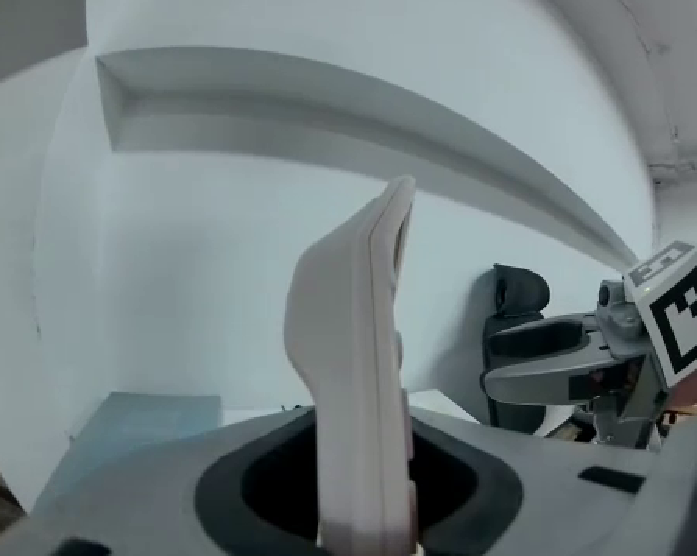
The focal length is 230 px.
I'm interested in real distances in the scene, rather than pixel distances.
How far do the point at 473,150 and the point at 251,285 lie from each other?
711 millimetres

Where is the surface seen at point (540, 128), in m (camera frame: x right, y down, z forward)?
(0.616, -0.496, 0.562)

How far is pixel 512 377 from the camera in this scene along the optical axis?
0.448ft

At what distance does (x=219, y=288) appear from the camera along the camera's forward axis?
469 millimetres

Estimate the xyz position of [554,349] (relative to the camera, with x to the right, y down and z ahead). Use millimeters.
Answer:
(197, 67, 175)

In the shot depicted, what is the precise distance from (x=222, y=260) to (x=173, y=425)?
0.330 meters

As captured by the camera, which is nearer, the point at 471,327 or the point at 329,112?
the point at 329,112

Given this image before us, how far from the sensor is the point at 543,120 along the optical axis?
1.863 ft

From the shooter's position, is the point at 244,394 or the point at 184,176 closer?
the point at 184,176

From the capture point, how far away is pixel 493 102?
0.485 metres

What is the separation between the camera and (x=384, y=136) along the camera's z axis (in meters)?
0.563

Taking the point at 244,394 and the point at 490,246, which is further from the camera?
the point at 490,246

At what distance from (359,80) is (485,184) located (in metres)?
0.537

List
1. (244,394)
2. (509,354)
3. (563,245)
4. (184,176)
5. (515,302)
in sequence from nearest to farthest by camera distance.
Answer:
(509,354), (184,176), (244,394), (515,302), (563,245)

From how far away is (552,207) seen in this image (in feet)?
2.790

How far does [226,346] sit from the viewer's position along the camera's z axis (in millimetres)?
477

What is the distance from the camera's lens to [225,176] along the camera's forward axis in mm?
456

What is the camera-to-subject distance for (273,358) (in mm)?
510

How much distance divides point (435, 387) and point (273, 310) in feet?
1.852

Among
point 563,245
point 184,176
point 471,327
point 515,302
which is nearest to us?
point 184,176

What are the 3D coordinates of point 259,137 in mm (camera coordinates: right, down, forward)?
(-199, -316, 470)

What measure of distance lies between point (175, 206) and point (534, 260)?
119.3cm

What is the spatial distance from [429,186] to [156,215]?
0.679m
